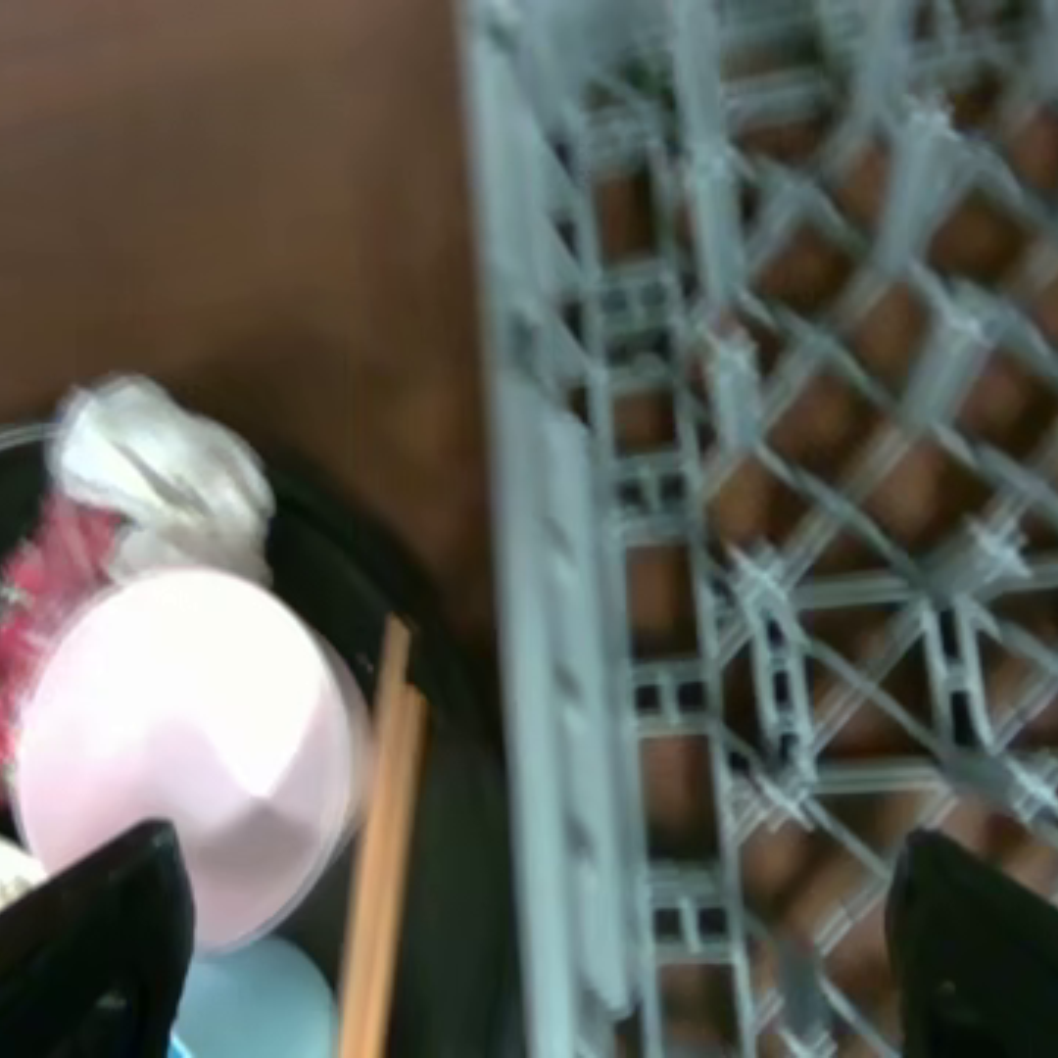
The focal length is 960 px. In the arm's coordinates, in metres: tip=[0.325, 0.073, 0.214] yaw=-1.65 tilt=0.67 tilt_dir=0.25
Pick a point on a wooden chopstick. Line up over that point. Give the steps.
Wooden chopstick: at (398, 700)
Where the gripper would land: (694, 771)
Gap right in the image ≈ -0.100 m
Gap up in the image ≈ 0.021 m
Image right, in the arm's axes = (cos(yaw), sin(yaw)) = (cos(-1.65), sin(-1.65)) = (-0.079, -0.997)
Image up, in the arm's axes = (-sin(yaw), cos(yaw)) = (0.997, -0.079)
Move = gap right × image right + gap up × image up = -0.100 × (-0.079, -0.997) + 0.021 × (0.997, -0.079) = (0.029, 0.098) m
New position = tip + move = (0.325, 0.073) + (0.029, 0.098) = (0.354, 0.171) m
Distance to move = √(0.029² + 0.098²) = 0.102 m
Lined up already (within 0.02 m)? 0.102 ≥ 0.02, so no
